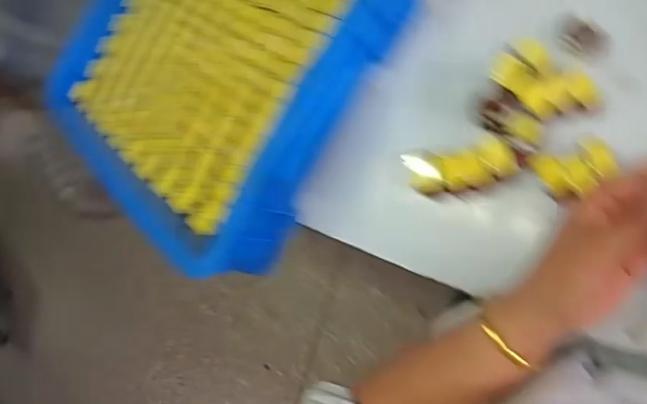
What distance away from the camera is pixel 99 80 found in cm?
56.9

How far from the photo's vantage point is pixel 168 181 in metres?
0.470

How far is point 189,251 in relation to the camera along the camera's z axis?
41.6cm

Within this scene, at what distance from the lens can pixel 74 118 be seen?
0.572m

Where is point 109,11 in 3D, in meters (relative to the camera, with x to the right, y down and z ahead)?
(-0.323, -0.260, 0.573)

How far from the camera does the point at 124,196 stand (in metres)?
0.472

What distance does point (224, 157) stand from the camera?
444 millimetres

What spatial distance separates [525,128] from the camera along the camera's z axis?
32.0 cm

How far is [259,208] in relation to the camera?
0.401 metres

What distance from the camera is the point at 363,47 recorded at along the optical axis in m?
0.390
